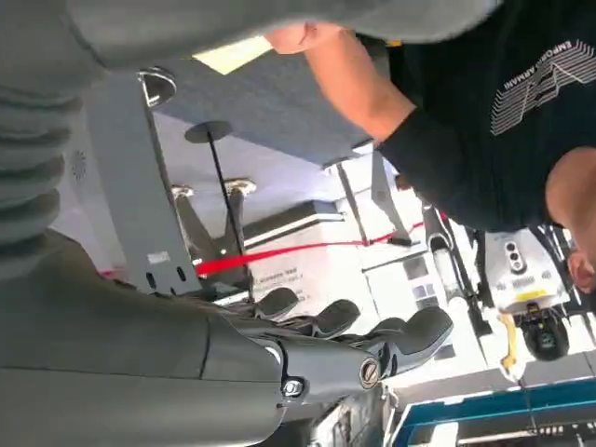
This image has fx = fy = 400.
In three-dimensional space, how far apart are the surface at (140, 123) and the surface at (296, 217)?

About 12.5 ft.

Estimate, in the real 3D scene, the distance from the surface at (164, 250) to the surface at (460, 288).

Roughly 4.0 ft.

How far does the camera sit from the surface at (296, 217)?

About 16.8 ft.

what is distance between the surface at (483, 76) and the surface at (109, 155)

They're about 3.3 ft apart.

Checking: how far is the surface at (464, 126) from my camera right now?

It's about 2.3 ft away.

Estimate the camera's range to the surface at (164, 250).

Maybe 4.0 ft.

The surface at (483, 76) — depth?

About 2.2 ft from the camera.

